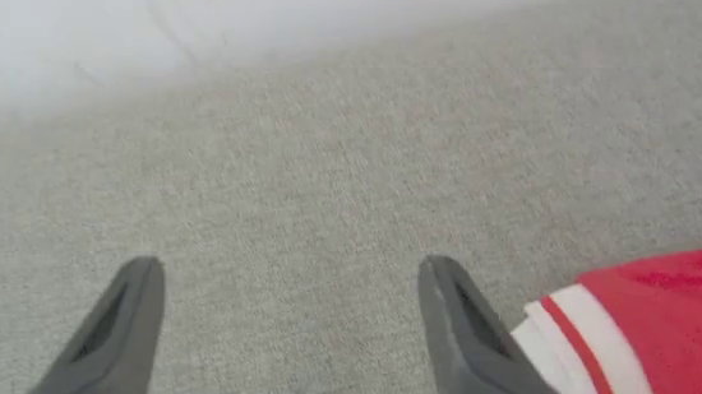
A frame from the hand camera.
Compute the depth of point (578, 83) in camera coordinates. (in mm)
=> 278mm
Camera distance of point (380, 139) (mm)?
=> 266mm
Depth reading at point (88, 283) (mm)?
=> 230mm
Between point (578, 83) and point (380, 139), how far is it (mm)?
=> 91mm
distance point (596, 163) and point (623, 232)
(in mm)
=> 34mm
